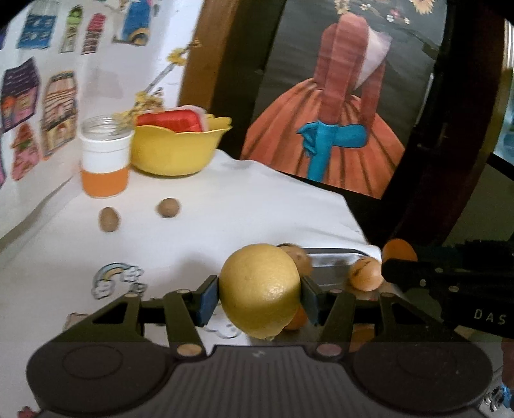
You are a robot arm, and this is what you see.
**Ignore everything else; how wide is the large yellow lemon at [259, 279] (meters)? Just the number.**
0.049

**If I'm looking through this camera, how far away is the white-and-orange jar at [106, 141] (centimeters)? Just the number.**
24.9

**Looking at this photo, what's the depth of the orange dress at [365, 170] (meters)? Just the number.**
0.832

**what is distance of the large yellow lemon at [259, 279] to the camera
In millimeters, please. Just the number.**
132

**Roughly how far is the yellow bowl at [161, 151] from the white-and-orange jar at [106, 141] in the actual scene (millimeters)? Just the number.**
100

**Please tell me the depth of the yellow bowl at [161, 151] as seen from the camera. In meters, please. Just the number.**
0.338

